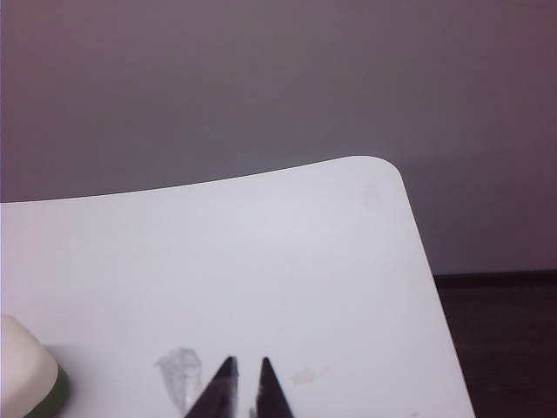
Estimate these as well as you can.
<question>Depth comparison between the spot at (x=136, y=65) and the spot at (x=506, y=205): which is farther?</question>
<answer>The spot at (x=506, y=205)</answer>
<question>whether the spot at (x=25, y=259) is farther from the viewer than the spot at (x=339, y=271)</question>
<answer>Yes</answer>
<question>Judging from the image, how far is the spot at (x=174, y=386) from the spot at (x=506, y=205) (centimetres)?</question>
<answer>About 83.3 cm</answer>
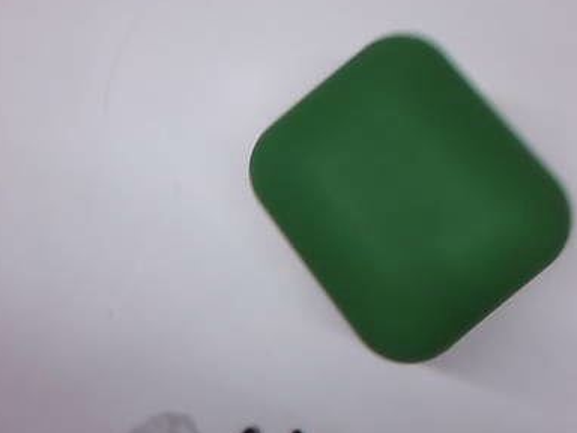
<question>Depth comparison between the spot at (x=493, y=340) and the spot at (x=505, y=242): which is farther?</question>
<answer>The spot at (x=493, y=340)</answer>
<question>Judging from the image, how far is the spot at (x=53, y=122) from the spot at (x=419, y=370) (centimetres)?</question>
<answer>About 20.2 cm</answer>
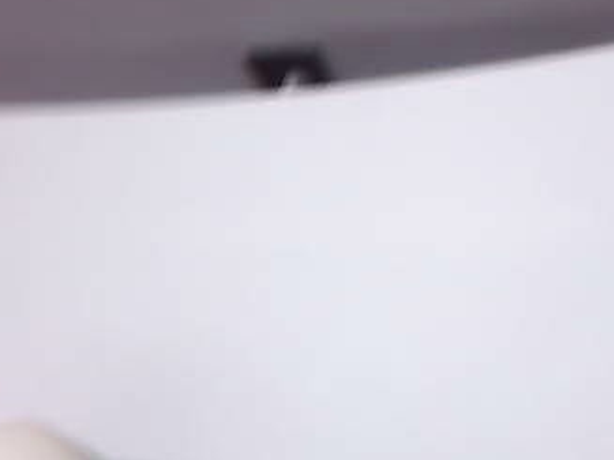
<question>Depth comparison between the spot at (x=166, y=457) and the spot at (x=457, y=51): which is farther?</question>
<answer>The spot at (x=457, y=51)</answer>
<question>Judging from the image, how far is the spot at (x=477, y=96) from the spot at (x=436, y=10) (centimetres)?</question>
<answer>About 40.2 cm</answer>
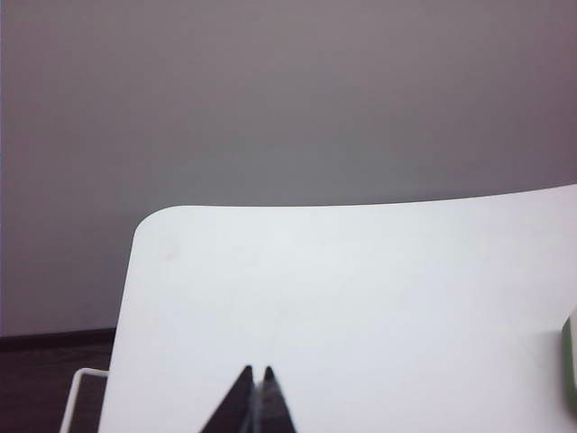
<question>Depth comparison between the spot at (x=558, y=264) and the spot at (x=480, y=117): which is farther?</question>
<answer>The spot at (x=480, y=117)</answer>
<question>Judging from the image, how far is the spot at (x=141, y=103) from the spot at (x=420, y=135) (centimetres)?</question>
<answer>About 52.4 cm</answer>
